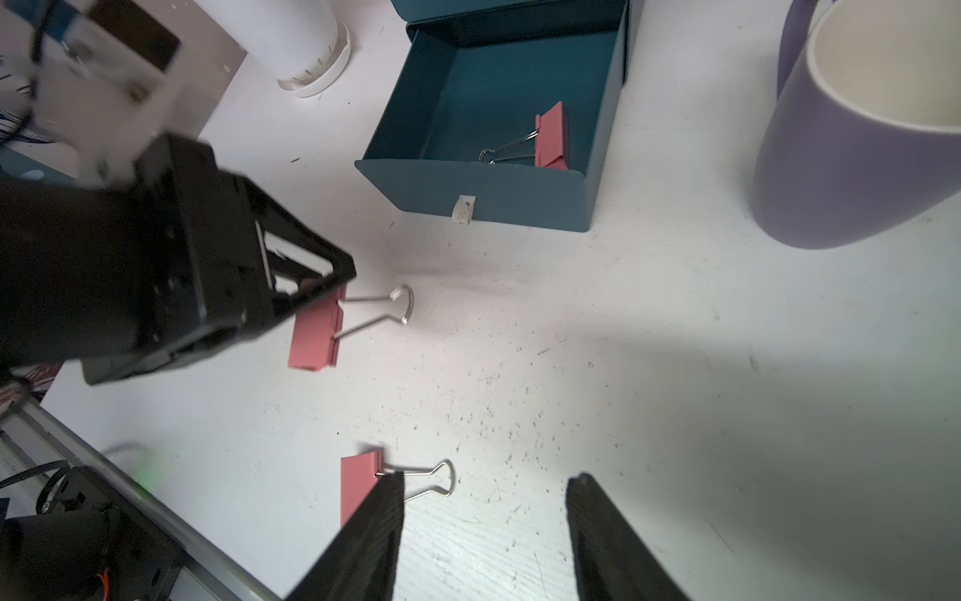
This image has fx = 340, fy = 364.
- Judging by the photo, are the gripper fingertips left of the pink binder clip at (318,322) or right of it?
- Right.
- To get the lilac mug at (859,159) to the pink binder clip at (318,322), which way does it have to go in the frame: down or up?
- Down.
- In the wrist camera image, does the pink binder clip at (318,322) need to be moved right or left to be at the lilac mug at (859,159)?
- Right.
- If the camera-carrying gripper advances 15 centimeters, do the fingertips stop short of the point even with the pink binder clip at (318,322)?
- No.
